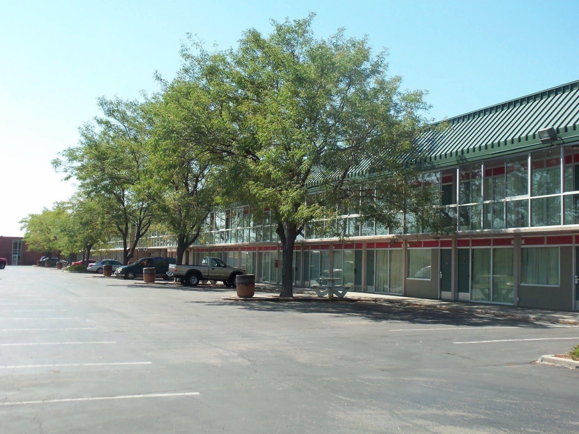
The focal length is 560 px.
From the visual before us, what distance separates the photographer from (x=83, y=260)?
77062 millimetres

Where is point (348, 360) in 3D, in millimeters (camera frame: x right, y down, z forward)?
(1041, 2526, 9945)

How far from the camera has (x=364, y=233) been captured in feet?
95.9

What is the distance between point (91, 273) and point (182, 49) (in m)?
40.8

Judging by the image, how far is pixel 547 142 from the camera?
19344 millimetres

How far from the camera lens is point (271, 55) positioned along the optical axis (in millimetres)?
24578

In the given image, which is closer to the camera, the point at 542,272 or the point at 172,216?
the point at 542,272

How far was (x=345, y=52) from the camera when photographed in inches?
900

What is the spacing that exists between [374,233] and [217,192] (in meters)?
9.75

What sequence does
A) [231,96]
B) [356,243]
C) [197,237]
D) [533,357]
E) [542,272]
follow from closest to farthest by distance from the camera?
[533,357] → [542,272] → [231,96] → [356,243] → [197,237]

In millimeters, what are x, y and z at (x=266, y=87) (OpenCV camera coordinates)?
(-1045, -5793, 25141)

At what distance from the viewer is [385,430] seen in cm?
577

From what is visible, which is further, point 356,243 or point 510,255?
point 356,243

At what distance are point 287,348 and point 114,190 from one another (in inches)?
1385

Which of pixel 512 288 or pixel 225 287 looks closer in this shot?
pixel 512 288

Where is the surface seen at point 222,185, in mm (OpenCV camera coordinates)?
(-3055, -1435, 25656)

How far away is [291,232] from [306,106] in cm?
660

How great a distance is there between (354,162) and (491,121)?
6057 mm

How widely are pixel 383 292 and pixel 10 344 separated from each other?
853 inches

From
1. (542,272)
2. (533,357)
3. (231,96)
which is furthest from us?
(231,96)

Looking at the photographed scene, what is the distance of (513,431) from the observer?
19.2 ft

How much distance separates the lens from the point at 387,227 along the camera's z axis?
22.7 m

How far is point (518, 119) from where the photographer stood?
2167 centimetres
